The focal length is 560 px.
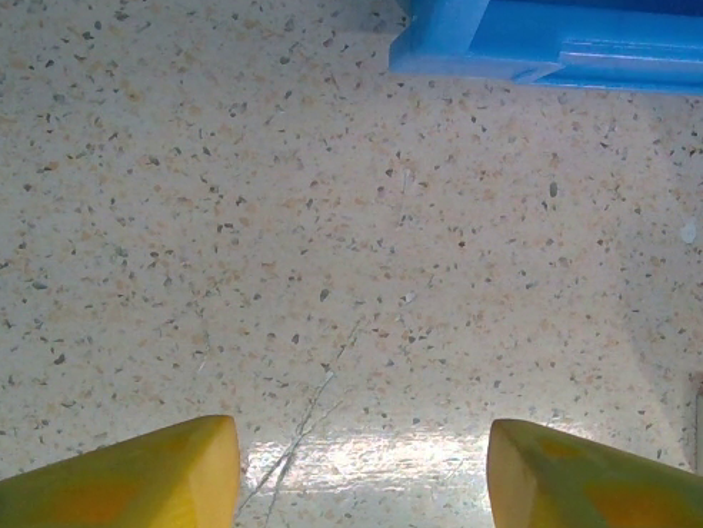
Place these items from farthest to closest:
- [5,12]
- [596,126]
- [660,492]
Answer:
[596,126]
[5,12]
[660,492]

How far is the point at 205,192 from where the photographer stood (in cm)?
18.7

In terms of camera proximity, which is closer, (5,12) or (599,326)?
(5,12)

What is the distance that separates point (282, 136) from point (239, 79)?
0.077 feet

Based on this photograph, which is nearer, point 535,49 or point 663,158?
point 535,49

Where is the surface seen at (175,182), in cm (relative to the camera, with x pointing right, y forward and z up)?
(-5.9, 18.5, 2.7)

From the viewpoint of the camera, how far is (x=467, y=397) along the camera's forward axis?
217 mm

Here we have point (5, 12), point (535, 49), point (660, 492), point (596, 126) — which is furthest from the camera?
point (596, 126)

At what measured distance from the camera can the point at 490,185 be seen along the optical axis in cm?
20.5

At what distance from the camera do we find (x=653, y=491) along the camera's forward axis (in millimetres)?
68

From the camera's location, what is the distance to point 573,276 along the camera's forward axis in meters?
0.22

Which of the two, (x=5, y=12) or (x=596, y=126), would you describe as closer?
(x=5, y=12)

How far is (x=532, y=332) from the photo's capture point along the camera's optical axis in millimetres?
217

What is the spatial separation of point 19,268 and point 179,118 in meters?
0.07

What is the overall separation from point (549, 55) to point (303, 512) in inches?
7.01

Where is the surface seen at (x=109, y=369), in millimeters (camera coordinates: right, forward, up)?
(-83, 191, -36)

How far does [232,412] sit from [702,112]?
0.703 ft

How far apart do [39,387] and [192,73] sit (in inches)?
4.59

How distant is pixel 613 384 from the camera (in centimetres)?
22.7

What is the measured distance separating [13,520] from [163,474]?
0.053 feet

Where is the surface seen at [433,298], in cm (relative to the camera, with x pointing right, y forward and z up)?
(3.1, 20.8, -1.3)

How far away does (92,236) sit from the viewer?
183mm

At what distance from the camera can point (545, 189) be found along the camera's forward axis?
0.21 meters
